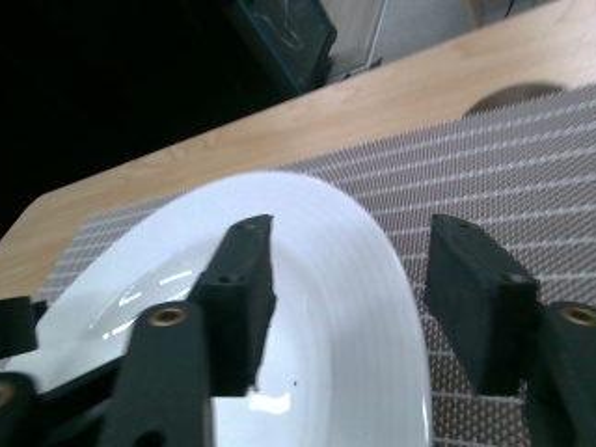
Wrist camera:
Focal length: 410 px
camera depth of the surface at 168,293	200 millimetres.
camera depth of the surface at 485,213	149 millimetres.
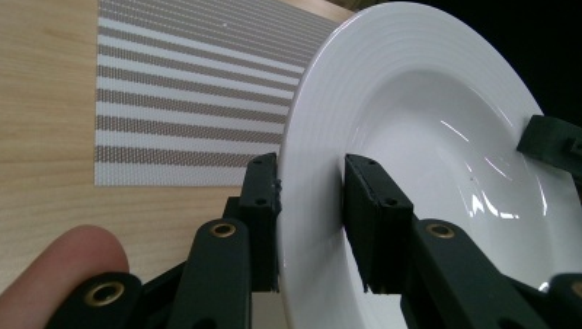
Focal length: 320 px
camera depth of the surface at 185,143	198 millimetres.
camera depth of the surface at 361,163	94 millimetres.
